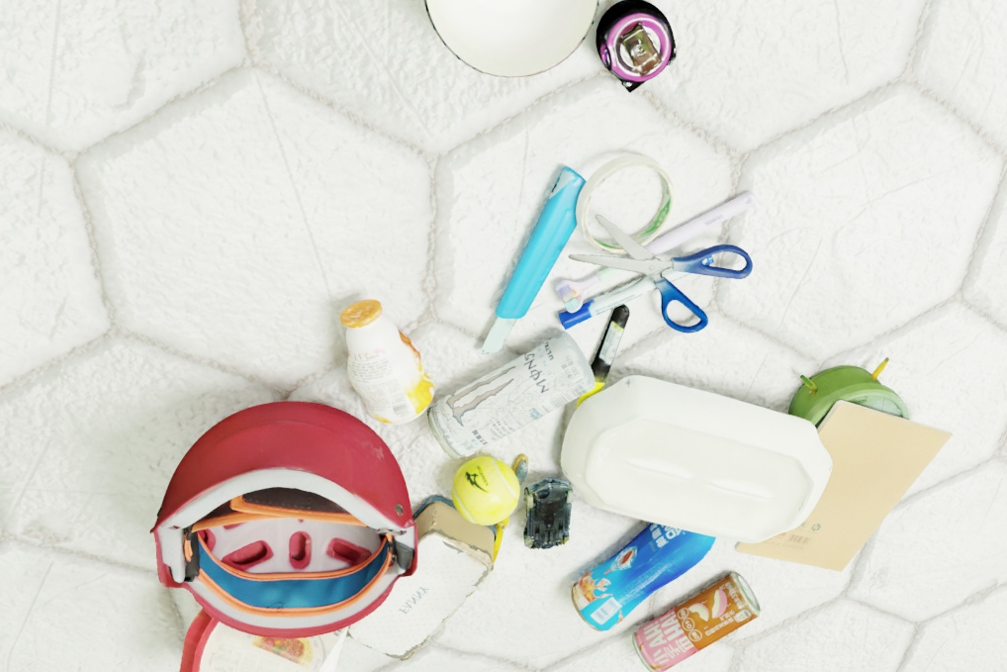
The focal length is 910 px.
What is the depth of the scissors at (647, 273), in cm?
78.3
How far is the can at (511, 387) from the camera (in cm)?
81.8
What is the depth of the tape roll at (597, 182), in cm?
74.6
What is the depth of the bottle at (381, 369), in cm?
76.6
